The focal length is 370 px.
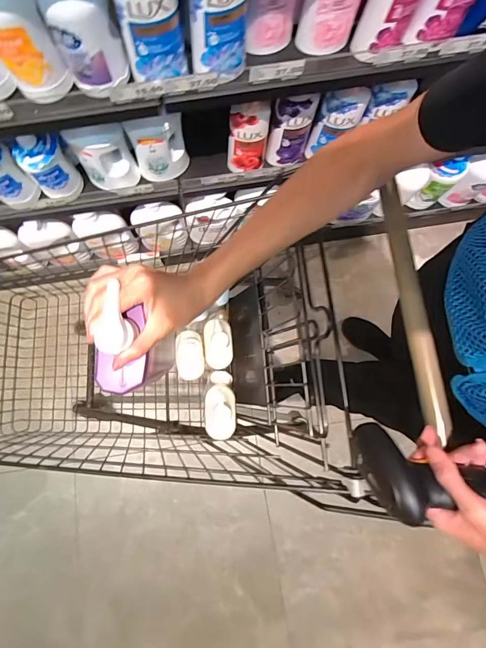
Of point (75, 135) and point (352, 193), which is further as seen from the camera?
point (75, 135)

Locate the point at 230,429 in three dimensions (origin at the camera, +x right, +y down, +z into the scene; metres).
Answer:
(-0.028, 0.186, 0.721)

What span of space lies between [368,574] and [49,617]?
98.6 cm

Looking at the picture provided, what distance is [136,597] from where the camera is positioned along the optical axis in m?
1.248

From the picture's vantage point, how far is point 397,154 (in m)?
0.339

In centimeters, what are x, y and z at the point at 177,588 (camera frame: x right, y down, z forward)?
(-21.1, 79.0, 124.8)

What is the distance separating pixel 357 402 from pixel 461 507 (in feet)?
1.728

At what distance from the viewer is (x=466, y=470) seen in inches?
16.34

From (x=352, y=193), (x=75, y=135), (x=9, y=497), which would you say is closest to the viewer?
(x=352, y=193)

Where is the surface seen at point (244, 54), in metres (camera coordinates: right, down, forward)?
(0.002, -0.467, 0.585)

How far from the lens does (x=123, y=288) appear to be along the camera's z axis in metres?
0.331

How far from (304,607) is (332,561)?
0.150m

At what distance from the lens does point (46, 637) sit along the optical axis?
1.245m

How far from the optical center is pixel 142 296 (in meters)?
0.335

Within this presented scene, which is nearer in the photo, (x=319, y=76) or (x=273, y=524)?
(x=319, y=76)

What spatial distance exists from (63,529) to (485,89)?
4.887 ft

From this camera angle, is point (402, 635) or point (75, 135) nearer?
point (75, 135)

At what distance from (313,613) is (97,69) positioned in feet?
4.874

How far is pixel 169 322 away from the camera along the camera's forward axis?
357 mm

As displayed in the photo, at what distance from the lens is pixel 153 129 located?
0.713 m

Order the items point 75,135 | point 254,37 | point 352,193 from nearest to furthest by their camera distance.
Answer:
point 352,193 < point 254,37 < point 75,135

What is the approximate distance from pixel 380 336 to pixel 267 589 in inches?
33.58

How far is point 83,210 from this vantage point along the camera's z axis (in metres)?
0.902
